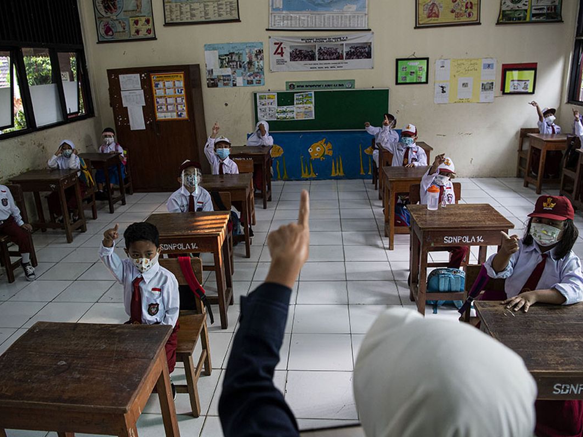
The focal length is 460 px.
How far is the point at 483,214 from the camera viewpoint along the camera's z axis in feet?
11.7

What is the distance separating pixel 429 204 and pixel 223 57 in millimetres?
5121

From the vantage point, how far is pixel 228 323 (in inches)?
141

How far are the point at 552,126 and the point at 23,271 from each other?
24.3ft

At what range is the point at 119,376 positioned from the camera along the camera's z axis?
176cm

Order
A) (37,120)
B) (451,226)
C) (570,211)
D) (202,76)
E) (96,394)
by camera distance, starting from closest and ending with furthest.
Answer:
1. (96,394)
2. (570,211)
3. (451,226)
4. (37,120)
5. (202,76)

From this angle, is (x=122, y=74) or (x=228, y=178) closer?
(x=228, y=178)

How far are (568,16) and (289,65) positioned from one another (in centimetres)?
435

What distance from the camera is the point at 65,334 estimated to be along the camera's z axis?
6.79 feet

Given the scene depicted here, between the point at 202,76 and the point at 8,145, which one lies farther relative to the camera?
the point at 202,76

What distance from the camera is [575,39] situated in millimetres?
7011

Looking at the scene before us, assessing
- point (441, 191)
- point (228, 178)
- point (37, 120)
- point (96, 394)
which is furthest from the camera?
point (37, 120)

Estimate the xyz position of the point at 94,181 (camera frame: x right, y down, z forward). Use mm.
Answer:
(-2913, -554, 6726)

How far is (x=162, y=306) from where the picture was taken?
2559 millimetres

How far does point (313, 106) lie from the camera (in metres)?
7.72

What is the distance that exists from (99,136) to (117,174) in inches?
49.8

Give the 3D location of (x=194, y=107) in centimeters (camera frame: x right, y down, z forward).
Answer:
(-156, -178, 727)

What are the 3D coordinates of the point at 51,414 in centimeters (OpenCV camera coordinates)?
(-88, 72, 167)

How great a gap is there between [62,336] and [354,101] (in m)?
6.45

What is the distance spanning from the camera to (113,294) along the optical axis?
13.5ft

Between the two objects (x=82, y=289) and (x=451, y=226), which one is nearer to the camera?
(x=451, y=226)

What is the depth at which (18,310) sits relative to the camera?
3.89 m

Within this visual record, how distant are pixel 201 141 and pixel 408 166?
3.66 m
